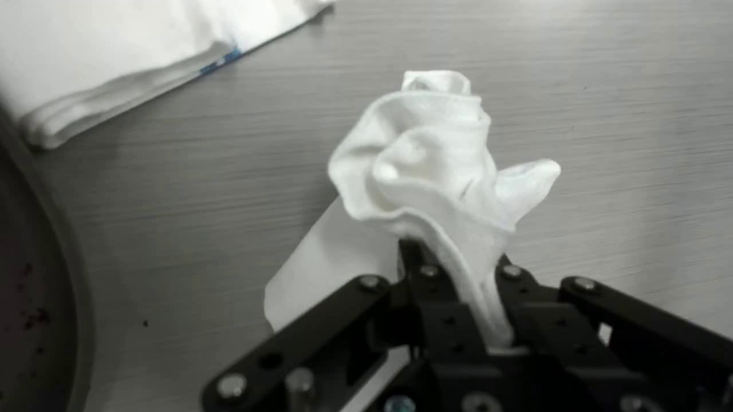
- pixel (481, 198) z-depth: 14.4 cm
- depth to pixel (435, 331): 9.5 cm
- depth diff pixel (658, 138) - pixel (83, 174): 9.4 cm
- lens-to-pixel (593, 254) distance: 32.3 cm
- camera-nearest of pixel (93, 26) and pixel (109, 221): Pixel (93, 26)
